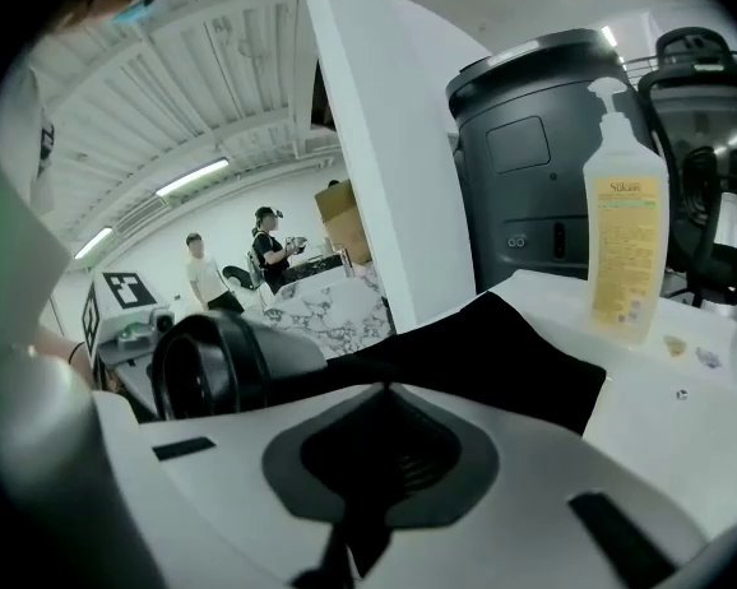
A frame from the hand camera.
Tell me the distance from the viewpoint to the surface at 500,128. Reply in plain English. Answer: Roughly 13.1 inches.
Which is nearer to us in this shot, the surface at 324,154 or the surface at 390,327? Reply in plain English. Answer: It looks like the surface at 390,327 is nearer.
Compared to the surface at 488,194, how much farther from the lens is the surface at 314,176? Reply in plain English. Answer: Just about 119.5 inches.
whats closer to the camera the surface at 253,212 or the surface at 395,225
Reply in plain English. Answer: Pretty sure it's the surface at 395,225.
If you stretched a string from the surface at 314,176 straight to the surface at 324,154, how long would it be? Reply in plain English. Answer: Approximately 19.0 inches.
